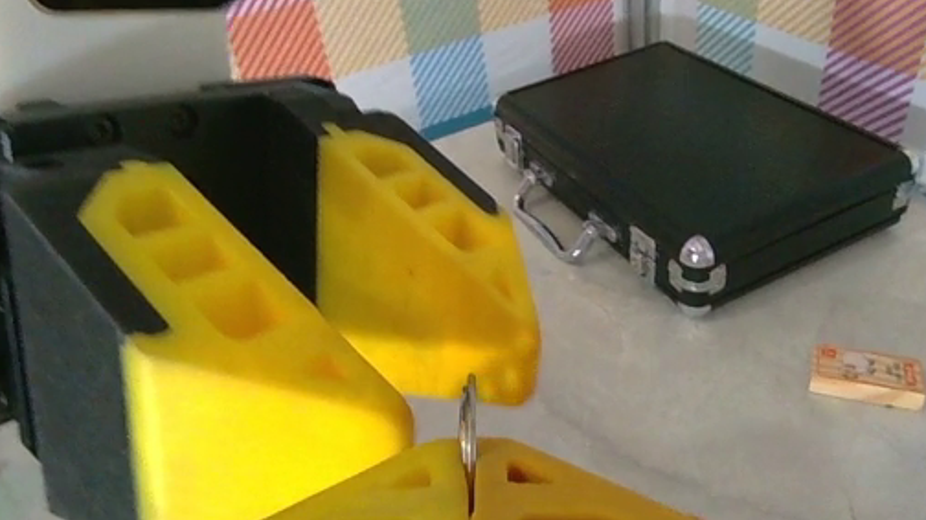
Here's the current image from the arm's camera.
depth order the black case vs the small tan block - farther ... the black case
distance the small tan block @ column 869, row 377 to the black case @ column 719, row 180 ... 6 inches
the black case width ... 12 inches
